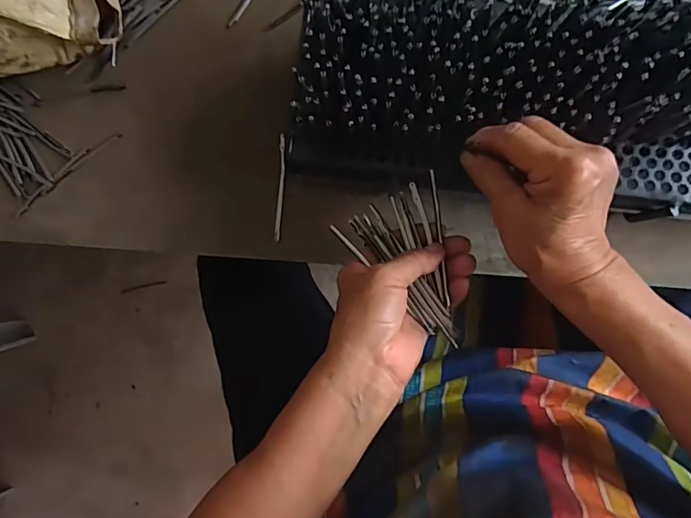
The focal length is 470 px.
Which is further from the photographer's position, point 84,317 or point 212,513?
point 84,317

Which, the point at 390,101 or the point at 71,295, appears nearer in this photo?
the point at 390,101

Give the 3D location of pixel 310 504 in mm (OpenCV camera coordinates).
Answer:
(-23, 161, 307)

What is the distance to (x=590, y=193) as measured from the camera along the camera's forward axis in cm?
28.0

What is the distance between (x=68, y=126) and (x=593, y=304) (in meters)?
0.51

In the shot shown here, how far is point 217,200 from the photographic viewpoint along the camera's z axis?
47.7 centimetres

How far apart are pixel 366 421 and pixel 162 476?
86.6cm

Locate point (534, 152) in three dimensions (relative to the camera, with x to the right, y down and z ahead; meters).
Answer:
(0.113, -0.063, 0.286)

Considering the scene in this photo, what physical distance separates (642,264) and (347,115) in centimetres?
31.1

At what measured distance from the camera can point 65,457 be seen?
0.96 metres

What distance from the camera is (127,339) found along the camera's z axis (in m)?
1.00

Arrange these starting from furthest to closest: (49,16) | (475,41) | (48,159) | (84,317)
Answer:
1. (84,317)
2. (48,159)
3. (49,16)
4. (475,41)

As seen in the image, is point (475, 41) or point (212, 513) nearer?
point (212, 513)

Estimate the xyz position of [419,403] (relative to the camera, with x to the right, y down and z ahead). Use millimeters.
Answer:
(64, 127, 414)

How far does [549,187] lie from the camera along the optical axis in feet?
0.93

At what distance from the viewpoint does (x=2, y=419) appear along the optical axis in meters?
1.08

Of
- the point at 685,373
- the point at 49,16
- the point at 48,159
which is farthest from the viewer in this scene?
the point at 48,159

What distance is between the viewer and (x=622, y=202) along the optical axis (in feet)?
1.32

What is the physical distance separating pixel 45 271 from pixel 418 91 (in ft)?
3.26

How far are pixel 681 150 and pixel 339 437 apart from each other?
0.33m

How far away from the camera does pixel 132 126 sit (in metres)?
0.48

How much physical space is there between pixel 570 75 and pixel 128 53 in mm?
418

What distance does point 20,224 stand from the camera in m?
0.48
